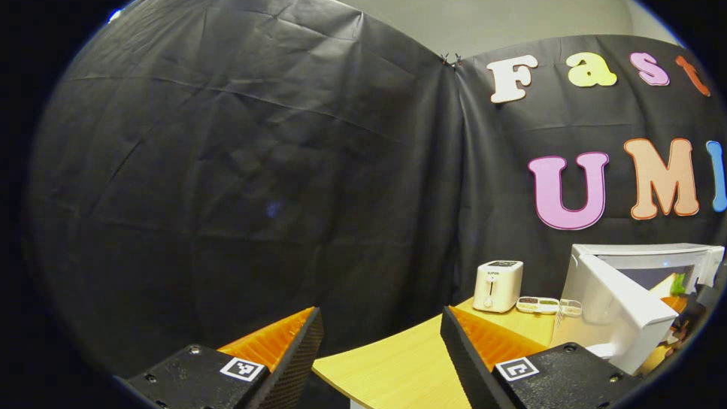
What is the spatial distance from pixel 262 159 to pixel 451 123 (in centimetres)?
81.6

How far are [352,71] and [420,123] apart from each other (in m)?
0.340

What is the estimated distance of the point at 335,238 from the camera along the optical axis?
0.610 metres

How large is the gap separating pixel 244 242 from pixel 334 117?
1.448ft

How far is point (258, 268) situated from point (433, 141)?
2.546 ft

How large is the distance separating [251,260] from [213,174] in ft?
0.767

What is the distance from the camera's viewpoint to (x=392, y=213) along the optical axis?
72.5 centimetres

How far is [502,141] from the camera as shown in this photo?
33.23 inches

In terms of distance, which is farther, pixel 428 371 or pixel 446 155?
pixel 446 155

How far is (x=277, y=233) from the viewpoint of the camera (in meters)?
0.528

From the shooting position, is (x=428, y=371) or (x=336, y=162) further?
(x=336, y=162)

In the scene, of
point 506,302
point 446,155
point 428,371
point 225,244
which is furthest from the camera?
point 446,155

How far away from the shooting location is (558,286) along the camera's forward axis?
1.951 feet

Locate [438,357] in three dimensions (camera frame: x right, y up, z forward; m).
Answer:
(0.138, -0.337, 0.358)

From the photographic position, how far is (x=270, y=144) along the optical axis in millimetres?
531

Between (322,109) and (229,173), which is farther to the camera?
(322,109)

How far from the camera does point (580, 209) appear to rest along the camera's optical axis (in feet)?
1.830

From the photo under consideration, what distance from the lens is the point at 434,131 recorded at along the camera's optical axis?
88.0 centimetres

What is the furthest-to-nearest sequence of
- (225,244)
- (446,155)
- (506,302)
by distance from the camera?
(446,155)
(506,302)
(225,244)

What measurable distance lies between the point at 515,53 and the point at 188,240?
1550 mm

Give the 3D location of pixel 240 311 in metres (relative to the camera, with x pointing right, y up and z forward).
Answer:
(-0.291, -0.280, 0.454)

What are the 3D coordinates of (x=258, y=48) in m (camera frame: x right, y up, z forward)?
(-0.315, 0.507, 0.503)

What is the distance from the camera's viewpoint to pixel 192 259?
0.414m
